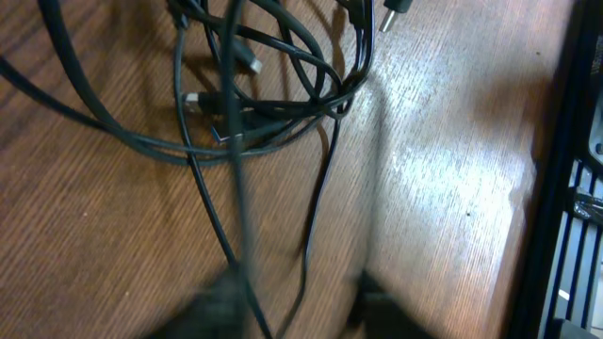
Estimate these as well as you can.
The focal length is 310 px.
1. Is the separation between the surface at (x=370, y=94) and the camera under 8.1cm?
No.
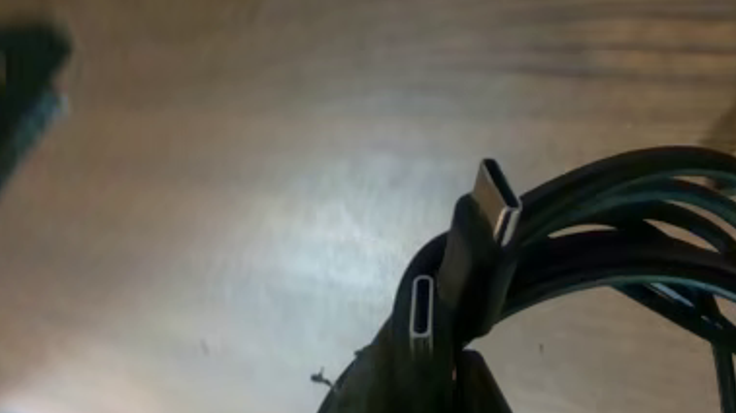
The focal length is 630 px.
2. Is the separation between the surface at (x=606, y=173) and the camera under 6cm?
No.
